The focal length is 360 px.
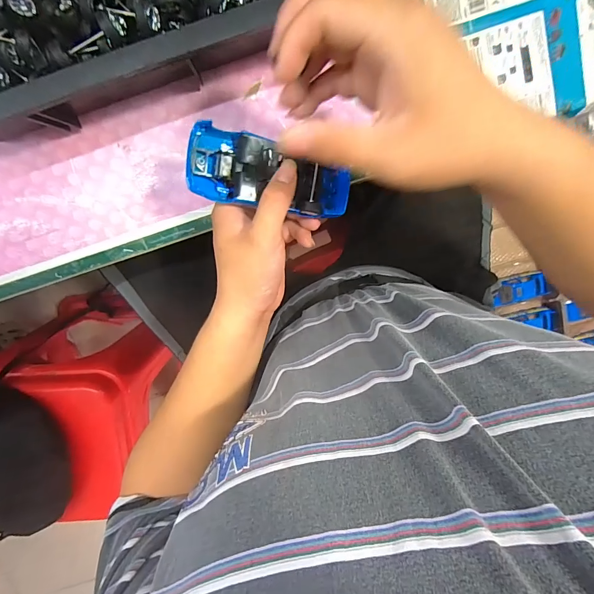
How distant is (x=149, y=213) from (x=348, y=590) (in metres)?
0.349

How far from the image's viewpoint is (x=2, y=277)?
374 mm

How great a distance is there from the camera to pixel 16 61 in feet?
0.875

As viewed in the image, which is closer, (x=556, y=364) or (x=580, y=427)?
(x=580, y=427)

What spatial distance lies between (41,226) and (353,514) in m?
0.392

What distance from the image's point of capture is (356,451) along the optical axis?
209mm

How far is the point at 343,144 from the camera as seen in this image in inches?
7.53

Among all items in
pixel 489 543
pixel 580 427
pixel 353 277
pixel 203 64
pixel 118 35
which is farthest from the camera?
pixel 353 277

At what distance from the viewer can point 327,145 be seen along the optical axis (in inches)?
7.63

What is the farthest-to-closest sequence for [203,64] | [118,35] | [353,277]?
[353,277] > [203,64] > [118,35]

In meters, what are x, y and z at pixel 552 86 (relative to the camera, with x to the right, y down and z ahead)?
(0.260, -0.214, 0.363)

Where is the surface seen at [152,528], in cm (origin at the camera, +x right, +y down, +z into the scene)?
(-12.0, 19.3, 29.7)

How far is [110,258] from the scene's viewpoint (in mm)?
376

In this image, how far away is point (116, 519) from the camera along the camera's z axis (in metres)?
0.319

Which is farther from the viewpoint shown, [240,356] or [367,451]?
[240,356]

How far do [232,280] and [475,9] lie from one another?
357 millimetres

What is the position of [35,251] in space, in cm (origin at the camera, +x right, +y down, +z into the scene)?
(-27.4, -4.8, 37.3)

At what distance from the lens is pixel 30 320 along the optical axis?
115.6cm

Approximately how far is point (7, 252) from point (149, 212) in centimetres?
15.5

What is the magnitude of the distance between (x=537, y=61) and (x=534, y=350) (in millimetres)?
322

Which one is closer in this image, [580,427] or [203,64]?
[580,427]

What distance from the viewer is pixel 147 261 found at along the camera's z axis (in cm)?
48.3

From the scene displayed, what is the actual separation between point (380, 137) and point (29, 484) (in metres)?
0.775
